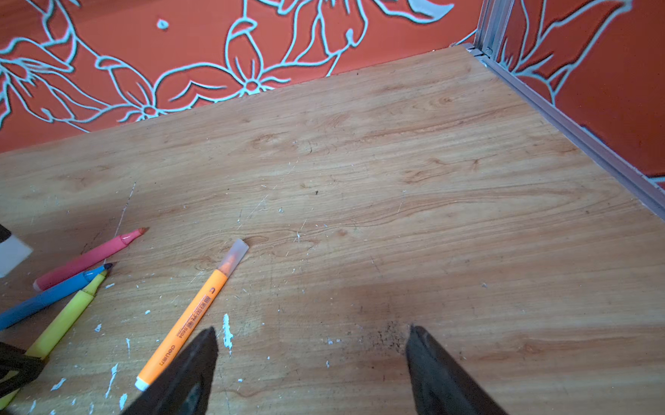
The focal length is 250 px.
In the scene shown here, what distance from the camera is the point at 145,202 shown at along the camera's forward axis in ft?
1.107

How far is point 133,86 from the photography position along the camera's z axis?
0.474 meters

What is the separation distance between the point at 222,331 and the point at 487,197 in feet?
0.919

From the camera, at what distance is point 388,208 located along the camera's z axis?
0.276 m

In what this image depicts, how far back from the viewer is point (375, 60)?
50.4 centimetres

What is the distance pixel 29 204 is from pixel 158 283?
33.9cm

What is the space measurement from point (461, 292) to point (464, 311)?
1.5cm

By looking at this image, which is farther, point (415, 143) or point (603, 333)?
point (415, 143)

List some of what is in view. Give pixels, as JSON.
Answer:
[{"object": "clear cap", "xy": [238, 254]}]

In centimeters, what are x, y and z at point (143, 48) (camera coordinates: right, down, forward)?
(-35.2, -27.7, 43.2)

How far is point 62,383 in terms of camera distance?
211mm

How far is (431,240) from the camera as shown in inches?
9.80

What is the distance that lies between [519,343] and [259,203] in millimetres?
264

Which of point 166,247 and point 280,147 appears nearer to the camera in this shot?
point 166,247

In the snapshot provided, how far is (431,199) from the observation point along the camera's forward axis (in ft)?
0.904

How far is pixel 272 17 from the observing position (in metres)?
0.427

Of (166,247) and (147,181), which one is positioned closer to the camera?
(166,247)

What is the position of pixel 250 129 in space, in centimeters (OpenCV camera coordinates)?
(-13.7, -12.2, 40.7)
